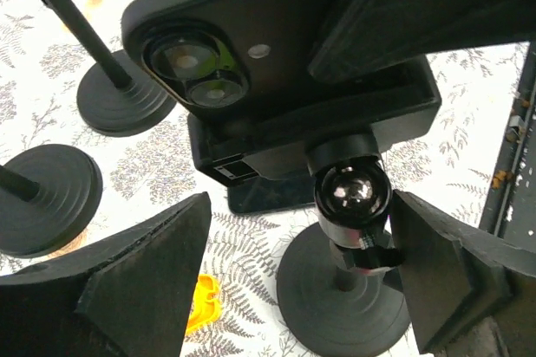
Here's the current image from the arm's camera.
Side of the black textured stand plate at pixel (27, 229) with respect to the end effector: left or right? left
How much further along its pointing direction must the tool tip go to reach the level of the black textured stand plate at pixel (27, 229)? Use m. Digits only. 0.080
